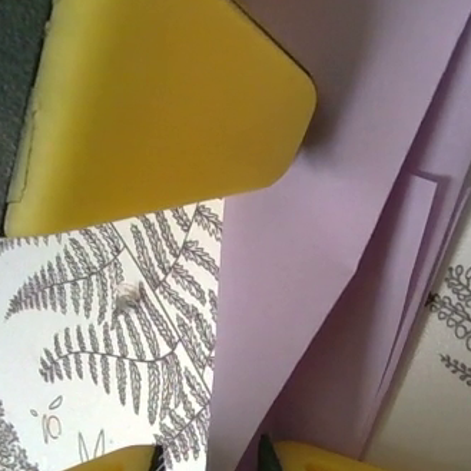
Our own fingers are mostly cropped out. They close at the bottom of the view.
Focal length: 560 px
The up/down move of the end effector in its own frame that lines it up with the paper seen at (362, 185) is 5 centimeters up.
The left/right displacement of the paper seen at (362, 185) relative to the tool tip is 2 centimeters right.
